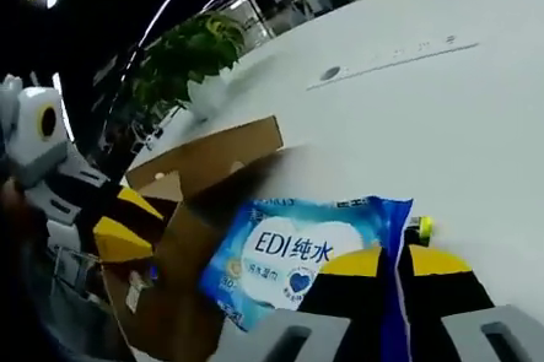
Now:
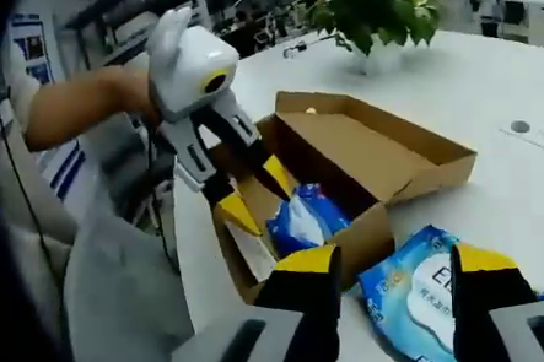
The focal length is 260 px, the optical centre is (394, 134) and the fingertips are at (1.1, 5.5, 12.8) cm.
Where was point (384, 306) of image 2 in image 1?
[236, 302]
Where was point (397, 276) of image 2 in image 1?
[235, 267]
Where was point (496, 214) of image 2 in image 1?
[319, 157]
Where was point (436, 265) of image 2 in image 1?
[258, 235]
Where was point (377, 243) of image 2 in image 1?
[200, 245]
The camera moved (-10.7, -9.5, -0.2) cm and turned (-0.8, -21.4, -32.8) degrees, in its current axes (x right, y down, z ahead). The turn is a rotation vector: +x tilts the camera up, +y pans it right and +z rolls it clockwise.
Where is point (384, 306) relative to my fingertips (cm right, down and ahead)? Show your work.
In image 1: (236, 302)
Lens distortion: too large to triangulate
Depth ≈ 19.0 cm
Right of the camera ≈ -0.8 cm
Down from the camera ≈ 15.0 cm
From the fingertips = (right, down, depth) − fingertips = (-0.8, 15.0, 19.0) − (1.1, 5.5, 12.8) = (-1.9, 9.5, 6.2) cm
Between the fingers? no
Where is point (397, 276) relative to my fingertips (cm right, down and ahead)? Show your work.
In image 1: (235, 267)
Lens distortion: too large to triangulate
Depth ≈ 21.2 cm
Right of the camera ≈ 0.3 cm
Down from the camera ≈ 13.1 cm
From the fingertips = (right, down, depth) − fingertips = (0.3, 13.1, 21.2) − (1.1, 5.5, 12.8) = (-0.8, 7.6, 8.4) cm
Between the fingers? no
